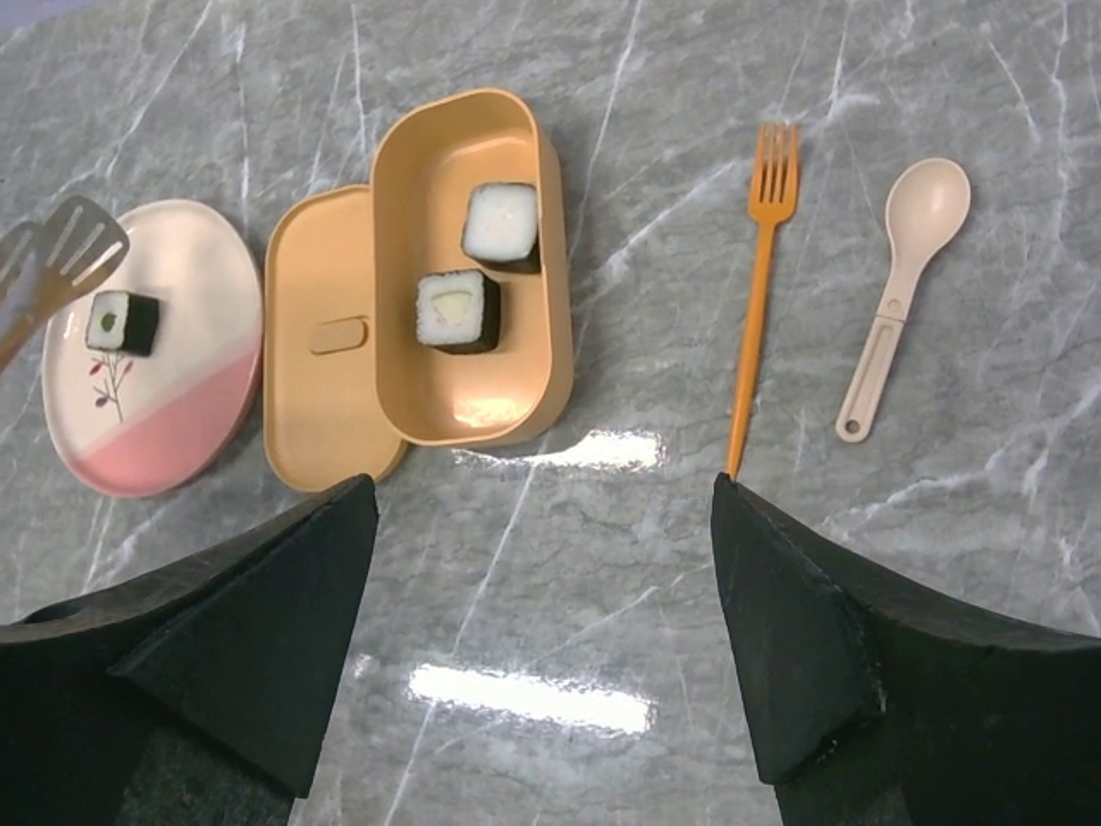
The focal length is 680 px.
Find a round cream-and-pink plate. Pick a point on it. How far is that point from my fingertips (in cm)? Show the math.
Where the fingertips would meet: at (538, 493), depth ≈ 14.9 cm
Round cream-and-pink plate: at (140, 425), depth ≈ 46.1 cm
Forward = object depth - fingertip depth = 46.1 - 14.9 = 31.2 cm
Right of the fingertips ≈ -28.5 cm
Down from the fingertips ≈ -0.7 cm
Distance = √(forward² + right² + down²) = √(31.2² + (-28.5)² + (-0.7)²) = 42.3 cm
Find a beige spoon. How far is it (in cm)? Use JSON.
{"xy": [931, 193], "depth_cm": 30.3}
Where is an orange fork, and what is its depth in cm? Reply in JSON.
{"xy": [775, 188], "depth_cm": 33.6}
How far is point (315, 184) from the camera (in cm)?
44.6
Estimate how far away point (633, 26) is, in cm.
38.0
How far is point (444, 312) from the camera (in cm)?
36.4
